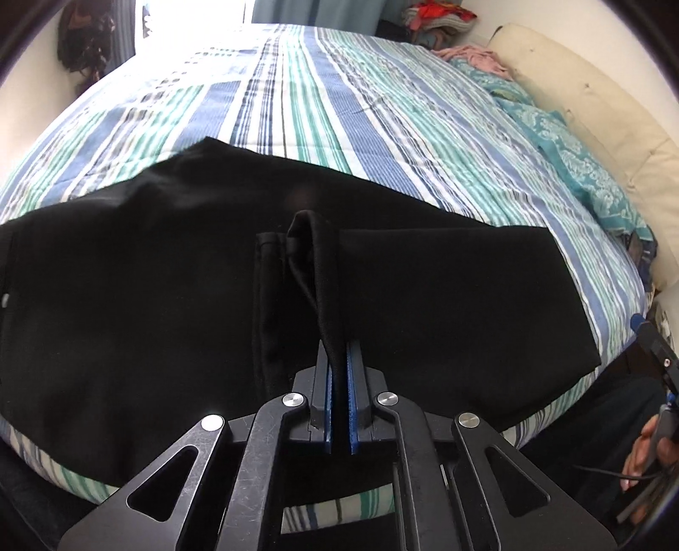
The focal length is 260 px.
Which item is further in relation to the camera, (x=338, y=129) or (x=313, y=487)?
(x=338, y=129)

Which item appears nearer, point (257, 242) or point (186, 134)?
point (257, 242)

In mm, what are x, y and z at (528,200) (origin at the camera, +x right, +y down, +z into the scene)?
(328, -137, 344)

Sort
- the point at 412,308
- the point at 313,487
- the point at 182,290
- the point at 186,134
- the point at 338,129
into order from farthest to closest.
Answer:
the point at 338,129, the point at 186,134, the point at 412,308, the point at 182,290, the point at 313,487

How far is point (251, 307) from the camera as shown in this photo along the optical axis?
0.134 meters

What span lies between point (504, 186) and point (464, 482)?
433 mm

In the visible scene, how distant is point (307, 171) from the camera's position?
181 millimetres

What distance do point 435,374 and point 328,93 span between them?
1.466ft

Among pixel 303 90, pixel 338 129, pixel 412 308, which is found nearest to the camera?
pixel 412 308

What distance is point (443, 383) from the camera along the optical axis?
0.445 ft

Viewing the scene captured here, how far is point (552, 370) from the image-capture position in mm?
154

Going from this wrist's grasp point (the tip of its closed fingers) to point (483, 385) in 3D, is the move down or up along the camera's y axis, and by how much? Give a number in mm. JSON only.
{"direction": "down", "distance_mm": 31}

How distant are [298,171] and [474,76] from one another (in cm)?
132.2

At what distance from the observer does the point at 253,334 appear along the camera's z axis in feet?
0.421

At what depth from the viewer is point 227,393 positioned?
0.369 ft

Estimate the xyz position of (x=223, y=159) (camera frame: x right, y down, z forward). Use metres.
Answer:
(-0.086, -0.092, 0.171)

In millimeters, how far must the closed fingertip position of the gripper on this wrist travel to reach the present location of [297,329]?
22

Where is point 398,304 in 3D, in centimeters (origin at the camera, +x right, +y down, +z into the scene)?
(3.6, 1.4, 15.1)

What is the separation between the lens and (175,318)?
0.122 metres

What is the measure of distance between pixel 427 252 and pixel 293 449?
0.146 metres

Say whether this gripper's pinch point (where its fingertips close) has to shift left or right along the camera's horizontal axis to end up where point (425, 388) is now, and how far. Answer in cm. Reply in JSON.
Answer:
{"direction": "right", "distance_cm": 5.0}

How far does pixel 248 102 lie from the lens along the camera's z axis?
0.300m

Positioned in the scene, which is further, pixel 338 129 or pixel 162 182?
pixel 338 129

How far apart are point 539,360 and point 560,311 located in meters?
0.072

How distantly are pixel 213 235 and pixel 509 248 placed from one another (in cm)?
23.5

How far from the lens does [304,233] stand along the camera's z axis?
150 mm

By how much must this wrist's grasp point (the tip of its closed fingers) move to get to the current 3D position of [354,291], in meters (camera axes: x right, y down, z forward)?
(0.010, -0.029, 0.016)
